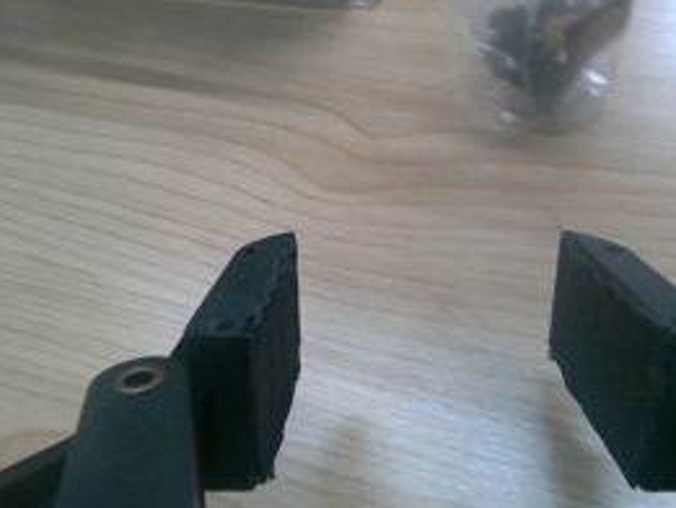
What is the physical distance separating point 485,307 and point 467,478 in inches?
1.58

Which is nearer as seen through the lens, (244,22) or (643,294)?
(643,294)

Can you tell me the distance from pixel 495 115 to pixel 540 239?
0.158 ft

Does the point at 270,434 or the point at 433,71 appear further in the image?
the point at 433,71

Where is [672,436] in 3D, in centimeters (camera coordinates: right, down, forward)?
(4.2, 2.3, 6.8)

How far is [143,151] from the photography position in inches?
7.80

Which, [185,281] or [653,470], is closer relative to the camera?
[653,470]

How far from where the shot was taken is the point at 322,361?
134mm

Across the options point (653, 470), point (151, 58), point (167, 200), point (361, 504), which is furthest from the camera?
point (151, 58)

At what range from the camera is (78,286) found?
0.17 meters

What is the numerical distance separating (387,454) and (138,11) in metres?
0.24

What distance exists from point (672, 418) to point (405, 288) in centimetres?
7.9

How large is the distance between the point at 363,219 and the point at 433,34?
0.09m

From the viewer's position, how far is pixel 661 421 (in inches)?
2.67

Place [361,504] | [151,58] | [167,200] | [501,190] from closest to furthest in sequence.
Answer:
[361,504] → [501,190] → [167,200] → [151,58]

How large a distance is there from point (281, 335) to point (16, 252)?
0.424ft

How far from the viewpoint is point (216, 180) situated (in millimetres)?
181

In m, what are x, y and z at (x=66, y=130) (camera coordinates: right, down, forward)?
(-0.101, -0.046, 0.216)

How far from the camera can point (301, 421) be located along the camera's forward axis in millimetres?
126

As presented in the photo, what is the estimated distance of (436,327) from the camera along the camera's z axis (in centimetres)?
13.3

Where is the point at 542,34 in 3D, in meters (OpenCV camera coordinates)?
(0.053, -0.057, 0.140)

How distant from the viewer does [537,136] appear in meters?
0.17

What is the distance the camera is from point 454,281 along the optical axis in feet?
0.46
